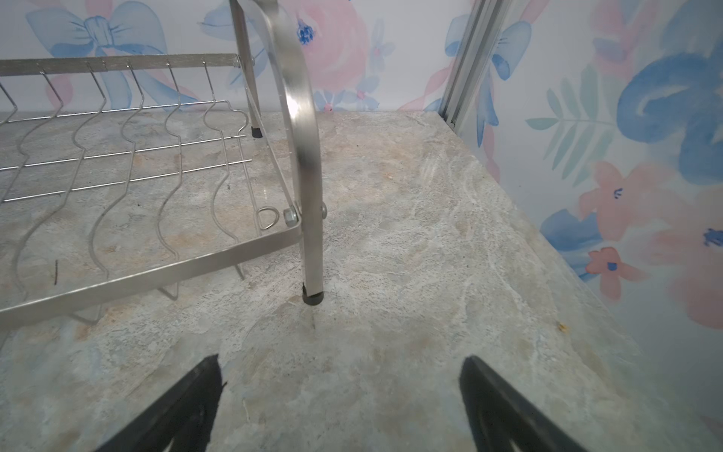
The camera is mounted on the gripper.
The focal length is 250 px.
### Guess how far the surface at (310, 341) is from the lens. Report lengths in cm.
about 17 cm

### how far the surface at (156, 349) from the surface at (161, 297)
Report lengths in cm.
about 4 cm

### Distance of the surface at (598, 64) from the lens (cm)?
about 25 cm

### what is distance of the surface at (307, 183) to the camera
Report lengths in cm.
about 12 cm

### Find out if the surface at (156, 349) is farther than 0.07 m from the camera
yes

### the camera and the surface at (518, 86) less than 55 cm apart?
yes

